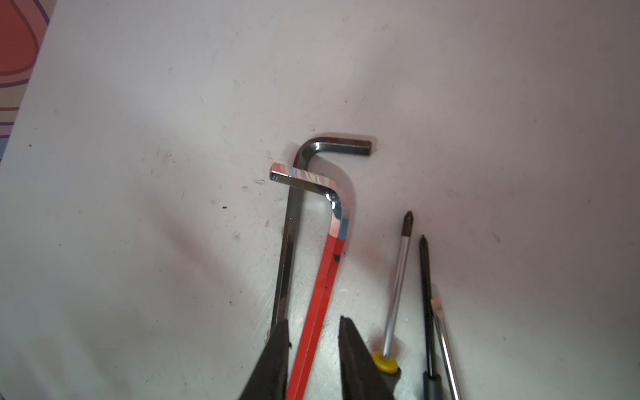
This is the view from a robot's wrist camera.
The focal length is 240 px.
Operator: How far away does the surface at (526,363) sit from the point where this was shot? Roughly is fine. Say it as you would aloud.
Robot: one hundred twenty-two millimetres
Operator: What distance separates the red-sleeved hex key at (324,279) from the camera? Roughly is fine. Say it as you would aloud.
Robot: one hundred forty-one millimetres
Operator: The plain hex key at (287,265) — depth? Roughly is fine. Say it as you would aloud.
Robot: one hundred forty-nine millimetres
